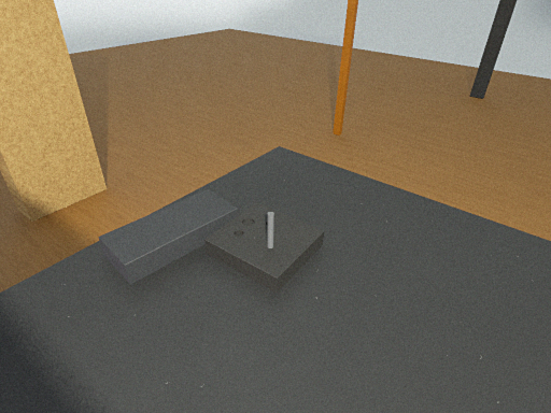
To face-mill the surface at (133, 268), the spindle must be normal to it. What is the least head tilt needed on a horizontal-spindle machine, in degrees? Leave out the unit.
1
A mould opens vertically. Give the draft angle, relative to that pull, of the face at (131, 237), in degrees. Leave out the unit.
90
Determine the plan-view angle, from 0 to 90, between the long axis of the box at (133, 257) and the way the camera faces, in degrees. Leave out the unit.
44
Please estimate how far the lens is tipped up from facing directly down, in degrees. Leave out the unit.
56
